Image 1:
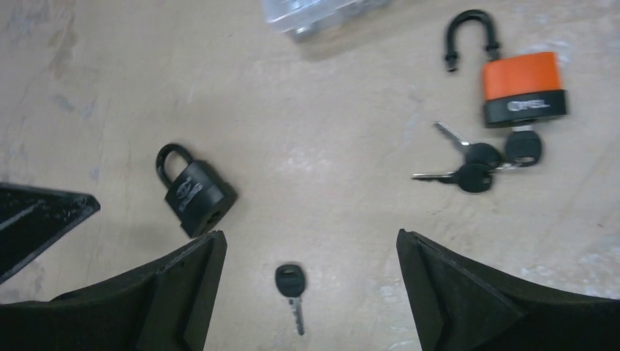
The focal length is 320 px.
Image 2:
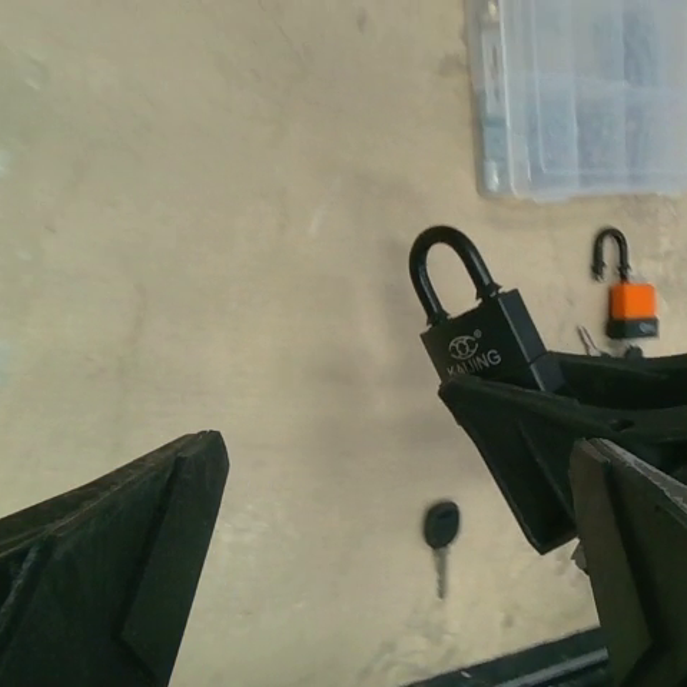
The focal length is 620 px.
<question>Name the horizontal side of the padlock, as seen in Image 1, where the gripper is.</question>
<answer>Right</answer>
